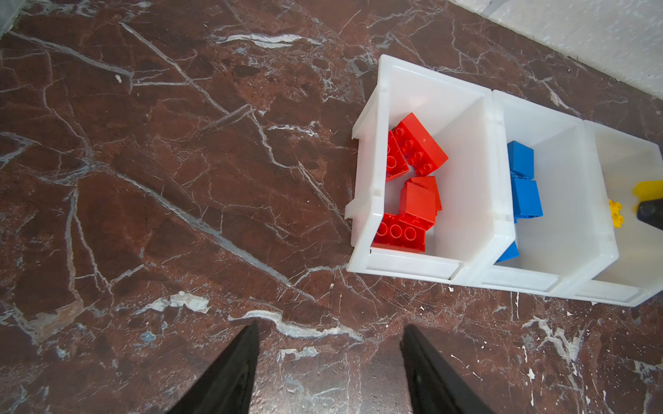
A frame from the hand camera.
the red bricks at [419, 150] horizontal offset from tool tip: Right by 0.098 metres
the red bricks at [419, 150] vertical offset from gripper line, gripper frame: Up by 0.024 metres
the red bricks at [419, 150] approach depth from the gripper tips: 0.189 metres
